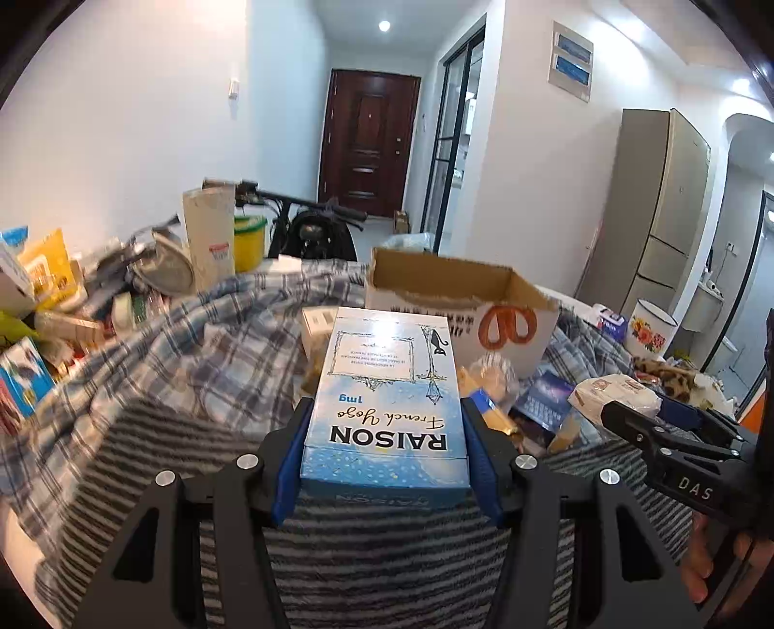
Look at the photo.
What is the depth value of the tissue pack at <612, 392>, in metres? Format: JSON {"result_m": 0.164}
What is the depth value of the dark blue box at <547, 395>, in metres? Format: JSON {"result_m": 0.259}
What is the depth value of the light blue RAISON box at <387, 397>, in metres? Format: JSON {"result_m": 0.106}
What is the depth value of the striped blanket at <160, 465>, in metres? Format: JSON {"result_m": 0.129}
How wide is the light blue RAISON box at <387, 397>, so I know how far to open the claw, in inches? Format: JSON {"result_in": 2.1}
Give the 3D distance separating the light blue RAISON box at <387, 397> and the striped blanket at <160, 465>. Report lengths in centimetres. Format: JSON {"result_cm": 15.4}
